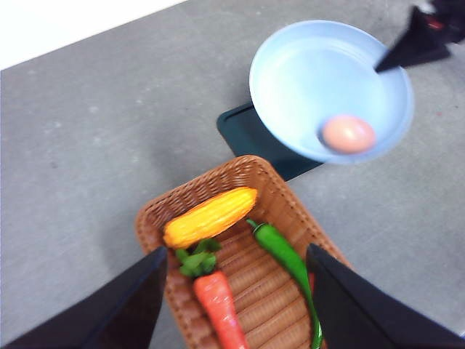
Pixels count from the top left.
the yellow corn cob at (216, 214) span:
13.8 centimeters
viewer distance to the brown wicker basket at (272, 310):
41.1 centimeters
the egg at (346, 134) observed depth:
44.9 centimeters
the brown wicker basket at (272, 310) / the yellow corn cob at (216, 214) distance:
13.8 centimeters
